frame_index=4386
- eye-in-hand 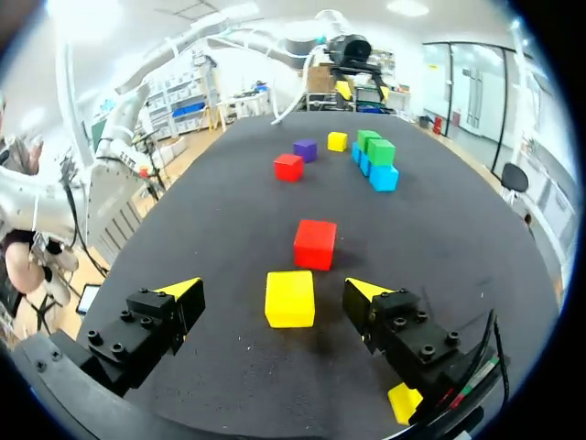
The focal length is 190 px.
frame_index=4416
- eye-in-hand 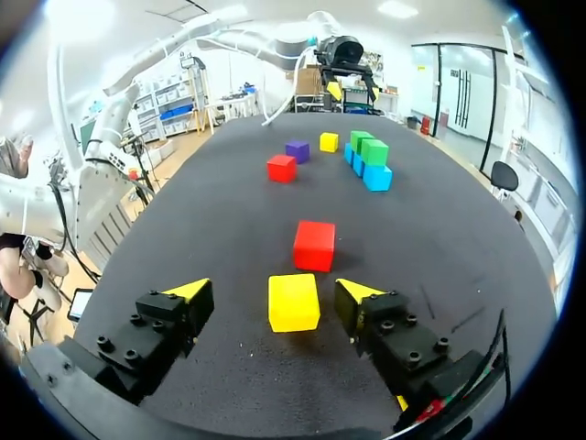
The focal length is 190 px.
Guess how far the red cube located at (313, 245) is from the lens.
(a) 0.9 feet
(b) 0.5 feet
b
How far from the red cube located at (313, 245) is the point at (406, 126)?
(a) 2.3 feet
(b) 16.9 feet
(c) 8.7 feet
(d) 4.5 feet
b
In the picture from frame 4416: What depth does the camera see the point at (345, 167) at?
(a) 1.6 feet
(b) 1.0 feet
b
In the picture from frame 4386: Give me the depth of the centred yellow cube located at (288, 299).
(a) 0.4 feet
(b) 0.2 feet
a
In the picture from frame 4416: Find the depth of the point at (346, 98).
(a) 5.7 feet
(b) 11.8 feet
b
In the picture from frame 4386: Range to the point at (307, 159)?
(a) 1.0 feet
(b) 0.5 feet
a
